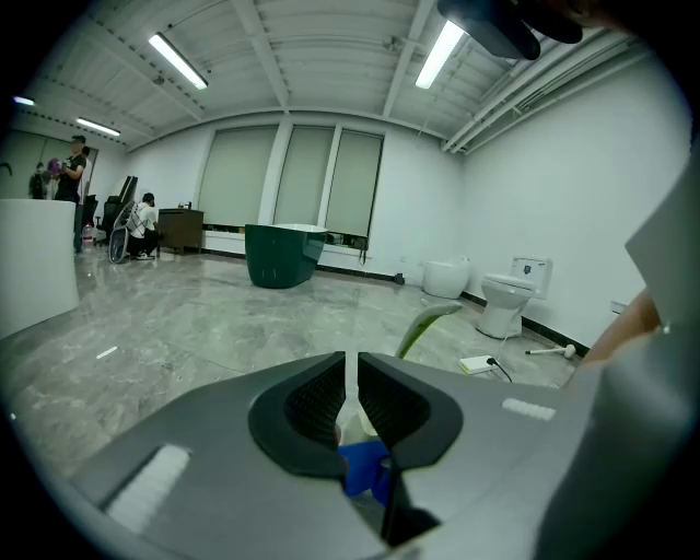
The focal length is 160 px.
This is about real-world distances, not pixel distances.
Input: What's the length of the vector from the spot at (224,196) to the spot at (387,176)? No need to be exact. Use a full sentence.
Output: Measured in 3D, the distance from the spot at (224,196) to the spot at (387,176) is 10 feet.
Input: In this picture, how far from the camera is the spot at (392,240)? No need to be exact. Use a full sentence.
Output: The spot at (392,240) is at a depth of 9 feet.
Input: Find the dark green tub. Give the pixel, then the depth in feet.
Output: (283,253), 4 feet
